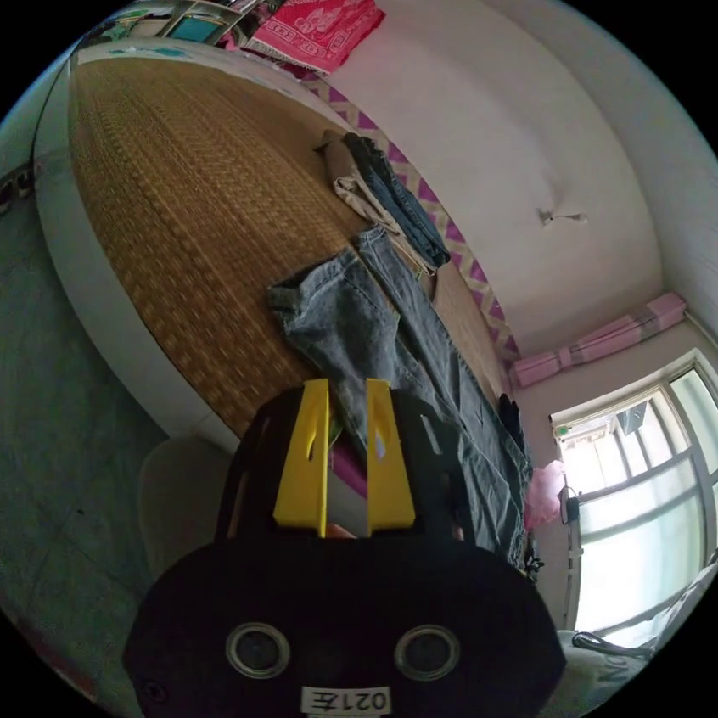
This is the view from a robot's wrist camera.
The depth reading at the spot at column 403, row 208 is 0.56 m.
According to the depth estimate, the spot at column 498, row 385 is 1.35 m from the camera.
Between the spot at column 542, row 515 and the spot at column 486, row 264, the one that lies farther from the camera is the spot at column 486, row 264.
